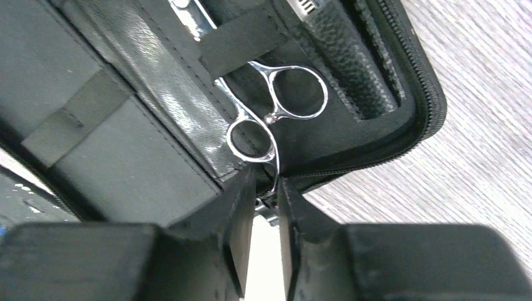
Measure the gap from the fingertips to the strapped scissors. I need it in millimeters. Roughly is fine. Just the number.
83
